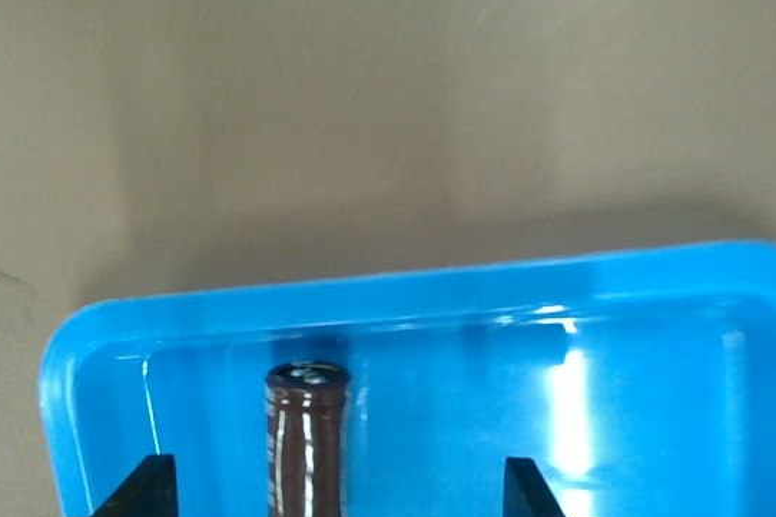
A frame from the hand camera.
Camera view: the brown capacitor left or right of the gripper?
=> left
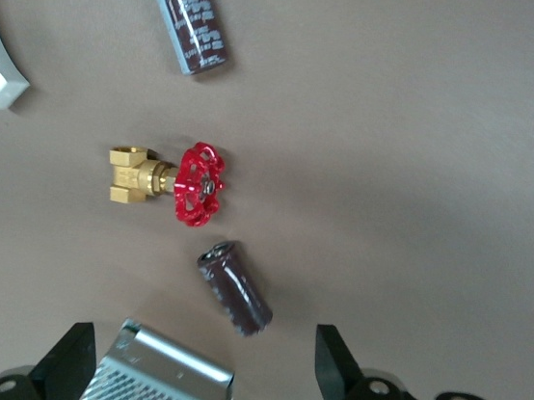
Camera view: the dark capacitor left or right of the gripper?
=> right
